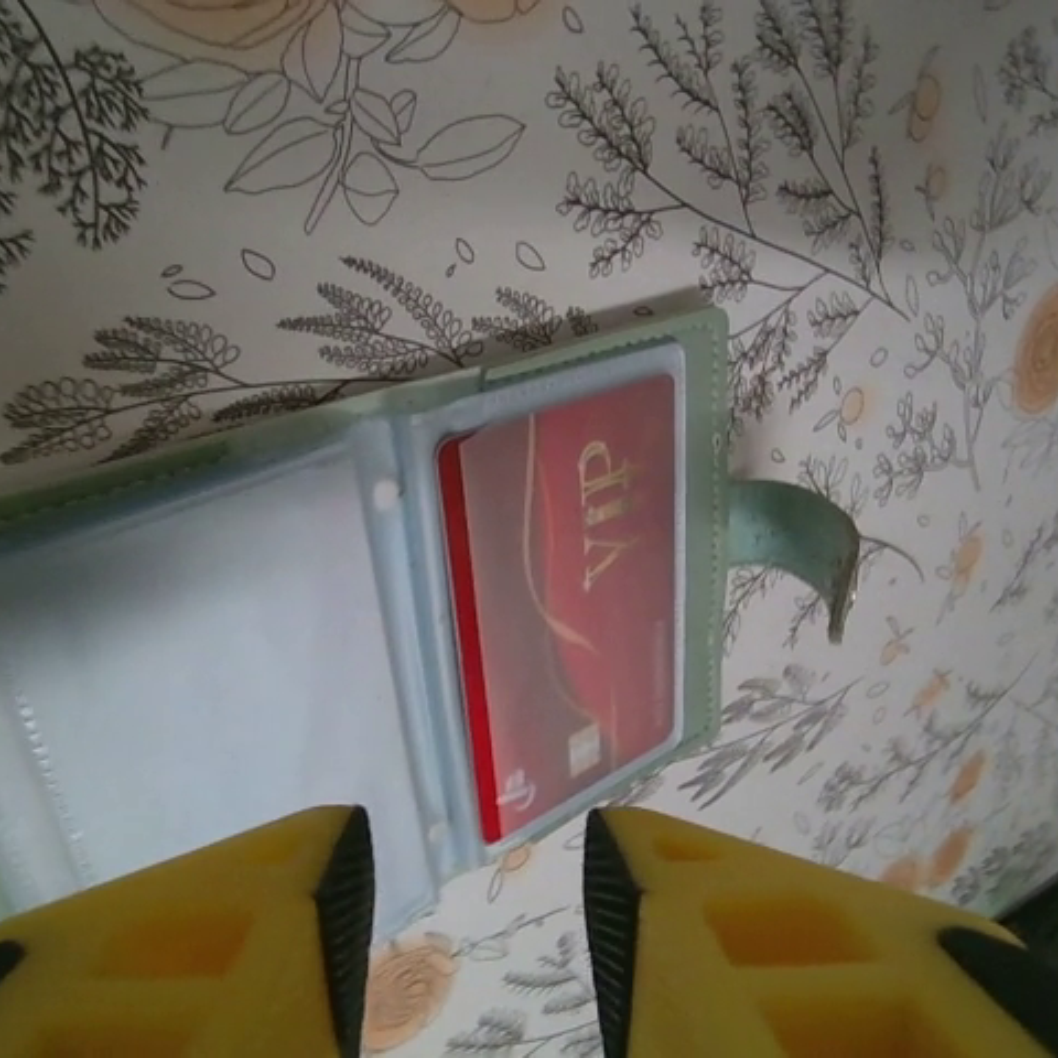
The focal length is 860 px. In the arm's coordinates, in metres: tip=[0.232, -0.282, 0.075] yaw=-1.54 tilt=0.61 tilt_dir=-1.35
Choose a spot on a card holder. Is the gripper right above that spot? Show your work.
Card holder: at (424, 605)
Spot straight below the gripper: (285, 659)
Offset right in the picture ≈ 0.025 m
Offset up in the picture ≈ 0.003 m
Picture right, in the arm's axes = (cos(yaw), sin(yaw)) = (cos(-1.54), sin(-1.54)) = (0.031, -1.000)
Picture up, in the arm's axes = (-sin(yaw), cos(yaw)) = (1.000, 0.031)
Move = offset right × picture right + offset up × picture up = 0.025 × (0.031, -1.000) + 0.003 × (1.000, 0.031) = (0.004, -0.025) m
New position = tip + move = (0.232, -0.282) + (0.004, -0.025) = (0.236, -0.307) m
Length of the move = √(0.004² + (-0.025)²) = 0.025 m
Lined up (within 0.02 m)? 0.025 ≥ 0.02, so no
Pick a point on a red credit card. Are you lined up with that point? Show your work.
Red credit card: at (556, 494)
Spot straight below the gripper: (285, 659)
Offset right in the picture ≈ 0.052 m
Offset up in the picture ≈ 0.017 m
Picture right, in the arm's axes = (cos(yaw), sin(yaw)) = (cos(-1.54), sin(-1.54)) = (0.031, -1.000)
Picture up, in the arm's axes = (-sin(yaw), cos(yaw)) = (1.000, 0.031)
Move = offset right × picture right + offset up × picture up = 0.052 × (0.031, -1.000) + 0.017 × (1.000, 0.031) = (0.019, -0.051) m
New position = tip + move = (0.232, -0.282) + (0.019, -0.051) = (0.251, -0.333) m
Length of the move = √(0.019² + (-0.051)²) = 0.054 m
Lined up (within 0.02 m)? 0.054 ≥ 0.02, so no
